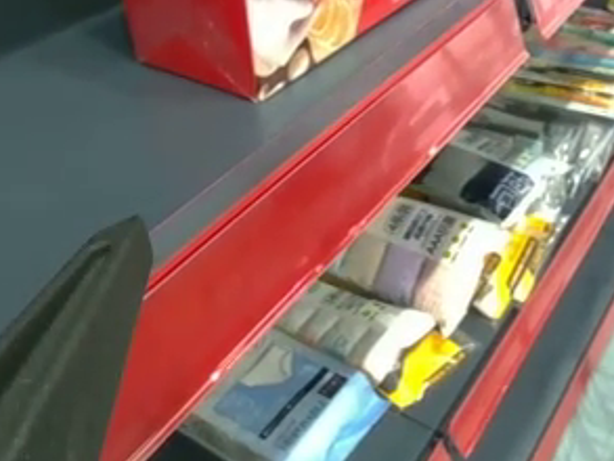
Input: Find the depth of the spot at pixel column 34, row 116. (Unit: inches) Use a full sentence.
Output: The depth of the spot at pixel column 34, row 116 is 11.0 inches.
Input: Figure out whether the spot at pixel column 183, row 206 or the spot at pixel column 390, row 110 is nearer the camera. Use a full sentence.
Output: Of the spot at pixel column 390, row 110 and the spot at pixel column 183, row 206, the camera is closer to the spot at pixel column 183, row 206.
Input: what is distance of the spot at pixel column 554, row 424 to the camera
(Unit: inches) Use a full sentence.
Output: The distance between the lens and the spot at pixel column 554, row 424 is 42.5 inches.
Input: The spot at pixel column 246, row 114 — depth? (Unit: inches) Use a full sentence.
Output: The depth of the spot at pixel column 246, row 114 is 10.5 inches.
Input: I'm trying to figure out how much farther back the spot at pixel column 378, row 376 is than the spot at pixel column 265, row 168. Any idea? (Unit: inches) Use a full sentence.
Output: Depth-wise, the spot at pixel column 378, row 376 exceeds the spot at pixel column 265, row 168 by 16.5 inches.
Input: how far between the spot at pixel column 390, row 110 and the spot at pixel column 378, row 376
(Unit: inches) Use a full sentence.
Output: The 3D distance between the spot at pixel column 390, row 110 and the spot at pixel column 378, row 376 comes to 16.6 inches.
